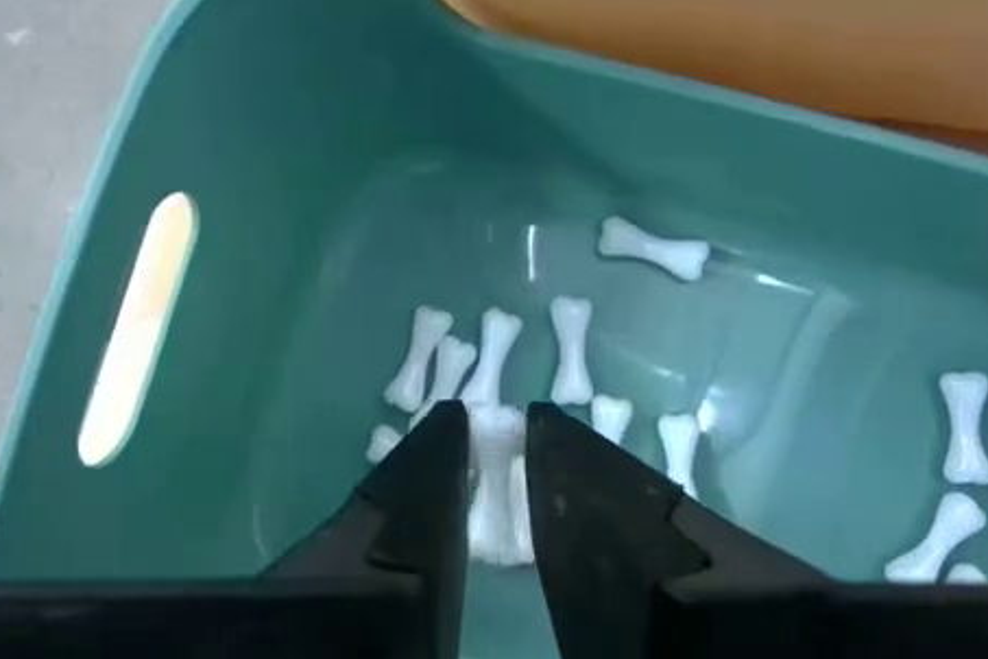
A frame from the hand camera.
The distance from the fingertips to the white bone located at [491, 446] is 57 mm.
The forward offset of the teal bin located at [275, 171] from the gripper's fingertips along the approach axis is 43 mm.
For the fingers to line up with the teal bin located at [275, 171], the hand should shift 41 mm left.
For pointing at the teal bin located at [275, 171], the required shift in the wrist image is up.
